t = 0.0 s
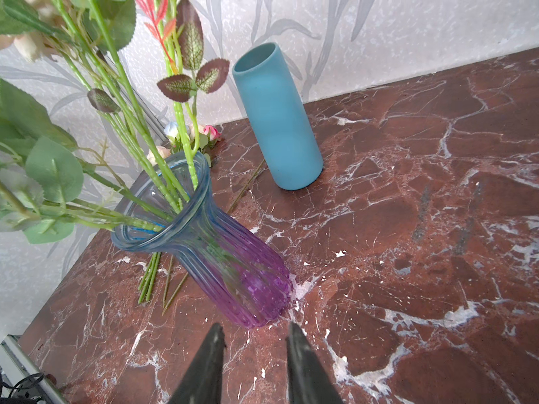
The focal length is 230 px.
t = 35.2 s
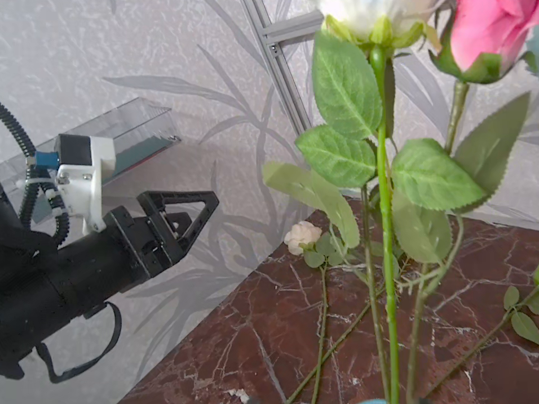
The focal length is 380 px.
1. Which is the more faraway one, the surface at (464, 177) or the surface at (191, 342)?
the surface at (191, 342)
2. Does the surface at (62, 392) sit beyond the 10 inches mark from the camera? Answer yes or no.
yes
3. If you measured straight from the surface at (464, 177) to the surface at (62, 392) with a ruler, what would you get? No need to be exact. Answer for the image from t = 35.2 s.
roughly 32 inches
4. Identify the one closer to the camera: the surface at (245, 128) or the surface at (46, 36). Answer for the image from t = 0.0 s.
the surface at (46, 36)
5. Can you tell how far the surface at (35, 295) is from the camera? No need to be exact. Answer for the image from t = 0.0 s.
roughly 23 inches
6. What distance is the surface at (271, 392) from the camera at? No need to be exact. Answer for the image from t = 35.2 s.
roughly 23 inches
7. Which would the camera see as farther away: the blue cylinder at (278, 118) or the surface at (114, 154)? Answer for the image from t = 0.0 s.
the surface at (114, 154)
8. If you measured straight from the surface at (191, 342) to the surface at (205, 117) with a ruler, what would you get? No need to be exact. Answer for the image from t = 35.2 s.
roughly 17 inches
